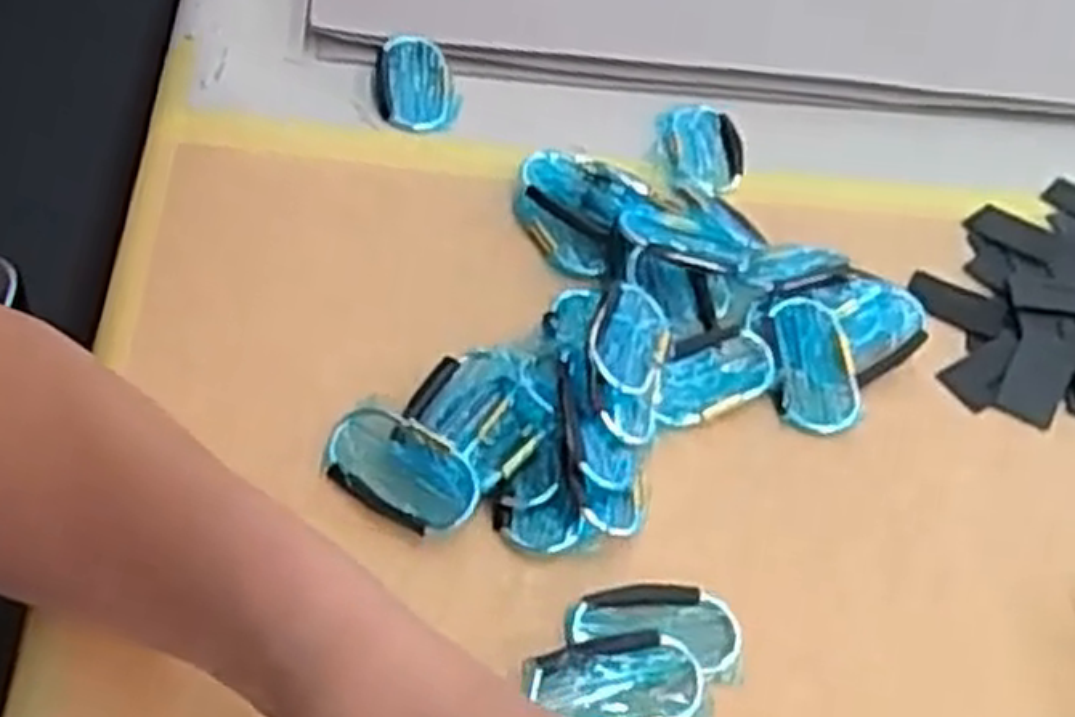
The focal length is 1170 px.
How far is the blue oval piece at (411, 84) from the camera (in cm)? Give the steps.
Opposite edges: (416, 36), (416, 133)
Real span ≈ 4.6 cm
Span in the image = 133 − 36 = 97 px
Distance = focal length × real span ÷ span in the image = 1170 × 4.6 ÷ 97 = 55.5 cm
